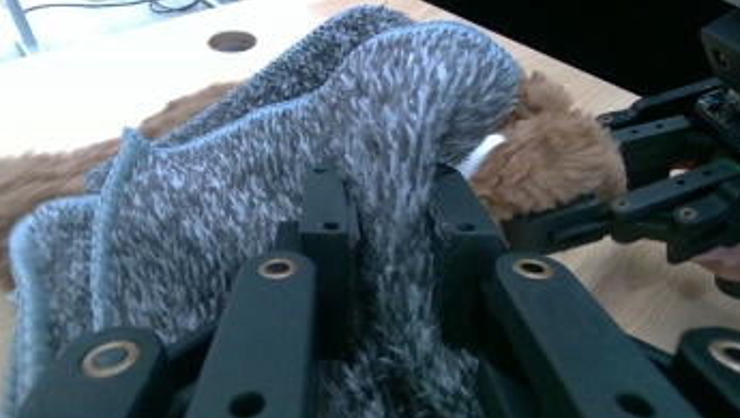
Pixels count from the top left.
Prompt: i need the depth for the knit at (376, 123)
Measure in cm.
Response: The camera is 10.1 cm from the knit at (376, 123).

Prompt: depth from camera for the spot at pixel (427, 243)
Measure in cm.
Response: It's roughly 9.2 cm from the lens.

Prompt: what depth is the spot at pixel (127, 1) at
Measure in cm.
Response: Looks like 189.6 cm.

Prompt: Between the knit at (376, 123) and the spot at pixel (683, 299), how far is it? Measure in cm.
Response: Roughly 27.1 cm.

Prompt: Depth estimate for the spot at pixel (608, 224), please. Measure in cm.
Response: It's 20.6 cm away.

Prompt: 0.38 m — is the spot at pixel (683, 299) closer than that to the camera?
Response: Yes.

